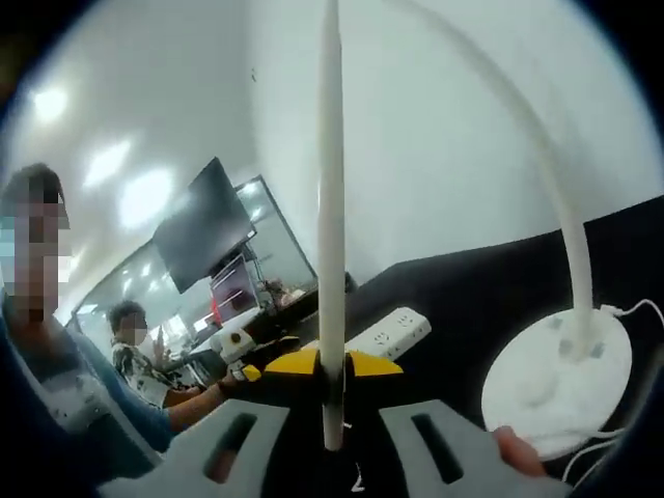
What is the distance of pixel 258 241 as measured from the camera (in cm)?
267.0

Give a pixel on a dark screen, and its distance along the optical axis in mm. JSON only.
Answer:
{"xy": [201, 232], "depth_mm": 789}

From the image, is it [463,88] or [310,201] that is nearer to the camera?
[463,88]

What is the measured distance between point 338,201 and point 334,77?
0.229 ft

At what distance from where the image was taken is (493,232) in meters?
0.44

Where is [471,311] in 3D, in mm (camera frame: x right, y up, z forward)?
(200, -89, 265)

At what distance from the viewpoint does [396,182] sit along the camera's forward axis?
2.202 ft

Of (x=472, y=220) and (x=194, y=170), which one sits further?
(x=194, y=170)

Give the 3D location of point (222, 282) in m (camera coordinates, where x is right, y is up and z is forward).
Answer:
(-0.501, -0.145, 0.896)

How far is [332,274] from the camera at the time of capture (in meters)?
0.09

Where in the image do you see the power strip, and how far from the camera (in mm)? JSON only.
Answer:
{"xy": [389, 332], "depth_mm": 298}

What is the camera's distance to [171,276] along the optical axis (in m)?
0.89

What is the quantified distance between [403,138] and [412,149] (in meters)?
0.04

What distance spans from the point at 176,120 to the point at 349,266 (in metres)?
1.81

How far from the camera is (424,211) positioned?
2.055 feet

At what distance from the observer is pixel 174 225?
0.82 meters

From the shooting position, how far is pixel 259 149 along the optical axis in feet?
6.67

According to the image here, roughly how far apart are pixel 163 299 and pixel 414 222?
10.389 ft

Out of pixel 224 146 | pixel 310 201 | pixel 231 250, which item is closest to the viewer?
pixel 231 250
